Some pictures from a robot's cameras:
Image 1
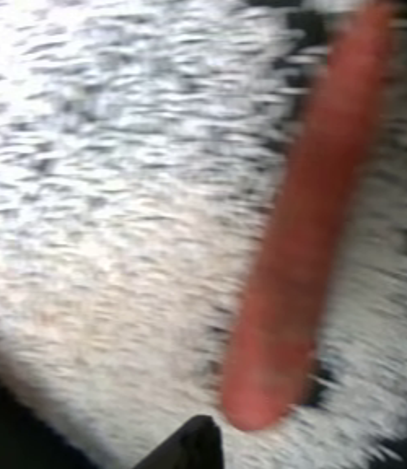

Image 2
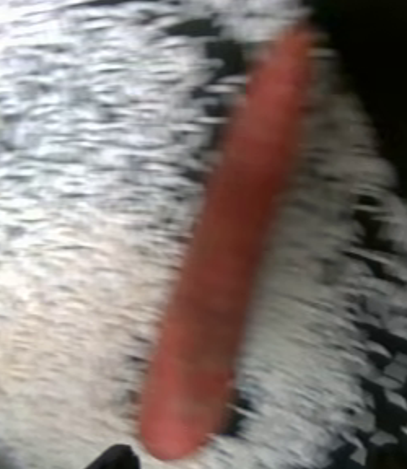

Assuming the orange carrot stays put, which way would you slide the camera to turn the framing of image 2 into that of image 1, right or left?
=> left
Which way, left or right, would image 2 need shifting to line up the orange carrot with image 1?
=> right
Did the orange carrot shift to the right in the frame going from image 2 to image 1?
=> yes
